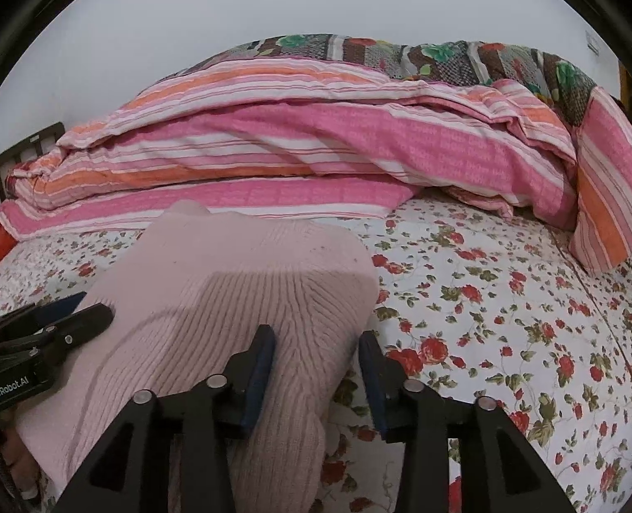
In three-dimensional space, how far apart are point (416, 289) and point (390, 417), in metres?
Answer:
about 0.139 m
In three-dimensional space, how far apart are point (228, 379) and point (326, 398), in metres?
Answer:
about 0.042 m
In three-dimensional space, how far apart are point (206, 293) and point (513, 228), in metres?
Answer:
about 0.384 m
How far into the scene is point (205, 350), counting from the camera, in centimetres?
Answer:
about 10.6 cm
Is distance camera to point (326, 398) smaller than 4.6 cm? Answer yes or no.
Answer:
no
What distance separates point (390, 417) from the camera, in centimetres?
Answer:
about 6.4 cm
